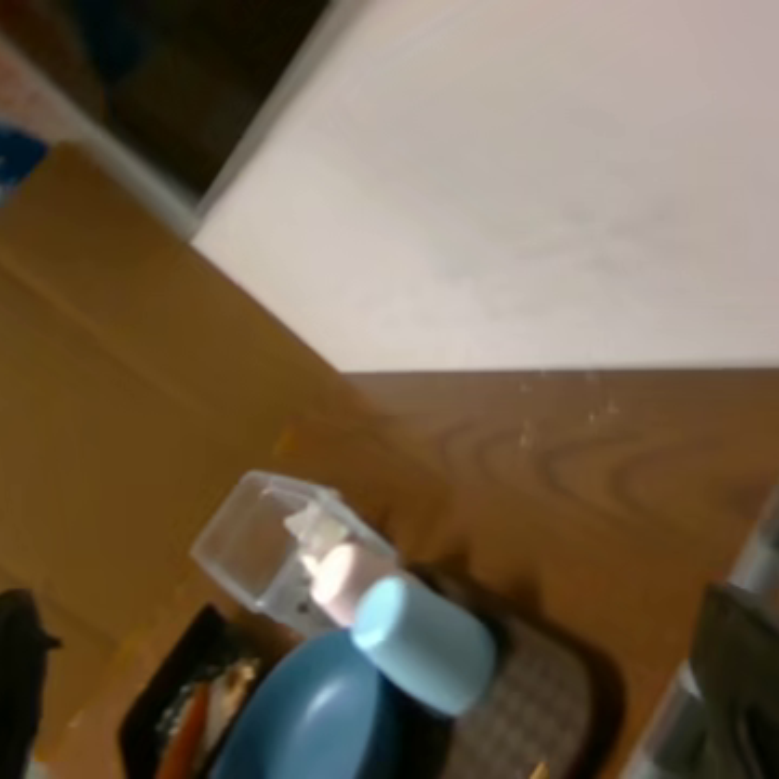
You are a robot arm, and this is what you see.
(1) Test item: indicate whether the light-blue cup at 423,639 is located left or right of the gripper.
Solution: right
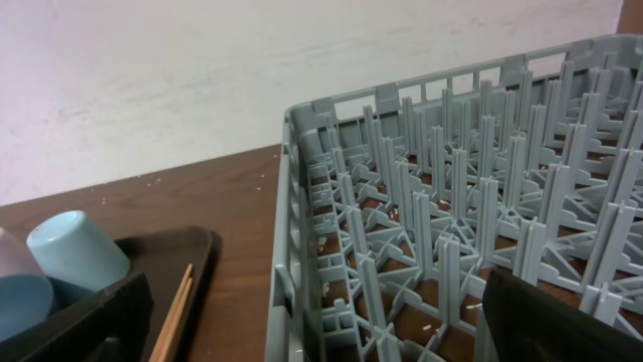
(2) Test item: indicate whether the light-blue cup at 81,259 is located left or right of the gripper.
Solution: left
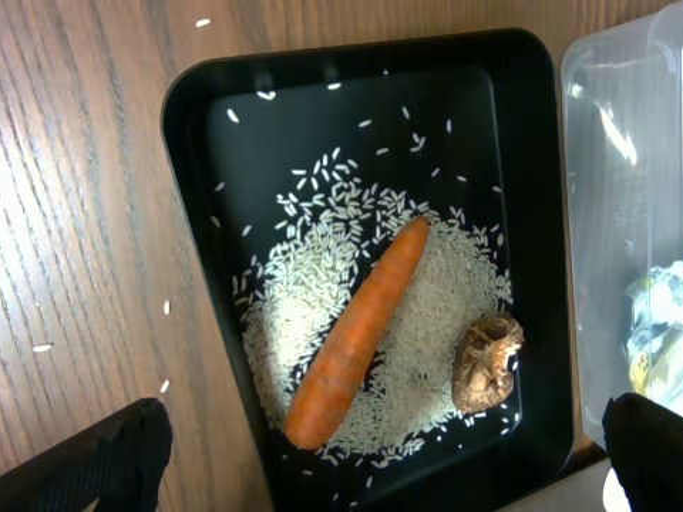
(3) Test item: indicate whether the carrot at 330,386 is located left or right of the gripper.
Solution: left
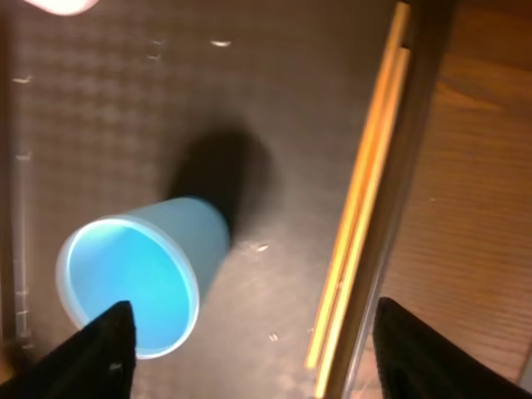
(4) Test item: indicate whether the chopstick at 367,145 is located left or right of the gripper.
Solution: right
